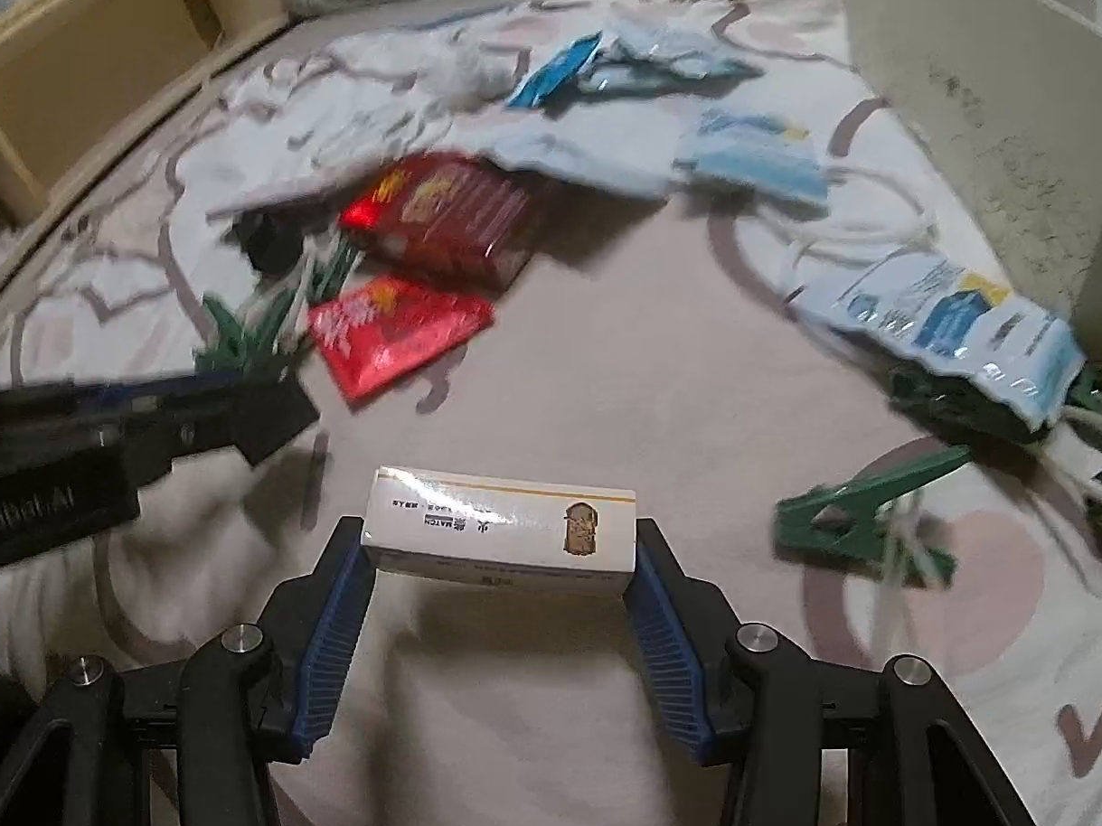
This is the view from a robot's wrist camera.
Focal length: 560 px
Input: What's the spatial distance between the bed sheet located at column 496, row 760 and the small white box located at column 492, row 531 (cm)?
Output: Roughly 5.9 cm in a straight line.
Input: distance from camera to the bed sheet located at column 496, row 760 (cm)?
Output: Looks like 11.0 cm.
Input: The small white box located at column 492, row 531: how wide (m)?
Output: 0.021 m, roughly.
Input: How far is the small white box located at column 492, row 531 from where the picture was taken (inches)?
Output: 4.2 in or so.
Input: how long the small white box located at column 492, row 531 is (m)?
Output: around 0.054 m
